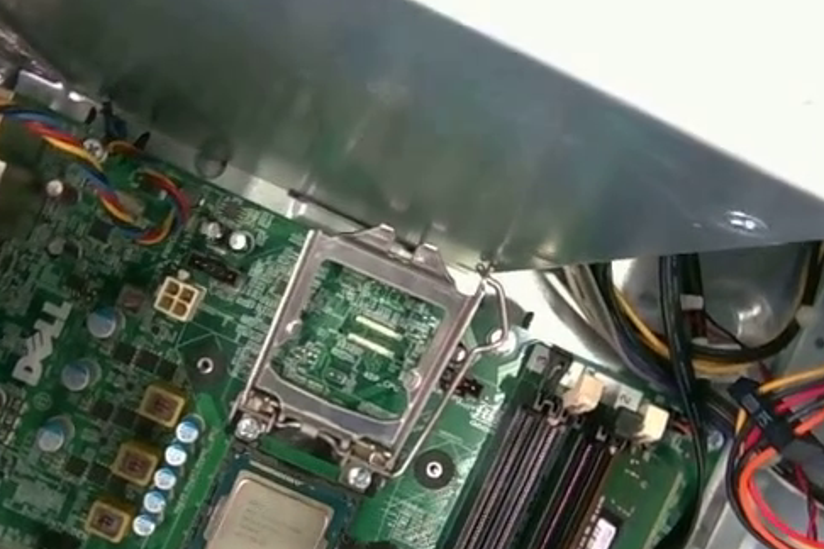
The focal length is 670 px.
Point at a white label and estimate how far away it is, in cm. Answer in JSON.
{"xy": [53, 314], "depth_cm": 19.9}
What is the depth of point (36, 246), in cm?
19.8
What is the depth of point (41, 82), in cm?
20.3
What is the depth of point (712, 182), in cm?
6.8
